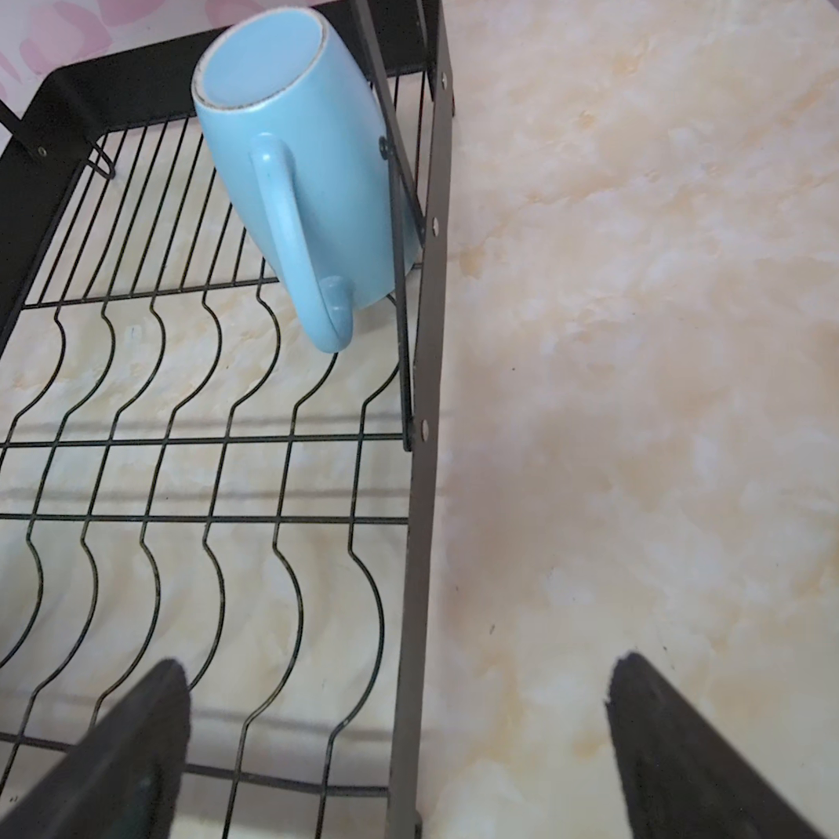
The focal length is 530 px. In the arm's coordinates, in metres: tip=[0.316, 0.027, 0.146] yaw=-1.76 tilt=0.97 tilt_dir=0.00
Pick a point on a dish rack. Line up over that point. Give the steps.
Dish rack: pixel (122, 485)
Spot straight below the gripper: (483, 688)
Offset right in the picture ≈ -0.178 m
Offset up in the picture ≈ 0.084 m
Picture right, in the arm's axes = (cos(yaw), sin(yaw)) = (cos(-1.76), sin(-1.76)) = (-0.188, -0.982)
Picture up, in the arm's axes = (-sin(yaw), cos(yaw)) = (0.982, -0.188)
Move = offset right × picture right + offset up × picture up = -0.178 × (-0.188, -0.982) + 0.084 × (0.982, -0.188) = (0.116, 0.159) m
Goal = tip + move = (0.316, 0.027) + (0.116, 0.159) = (0.432, 0.186) m
Length of the move = √(0.116² + 0.159²) = 0.197 m
Lined up before the move (within 0.02 m)? 0.197 ≥ 0.02, so no
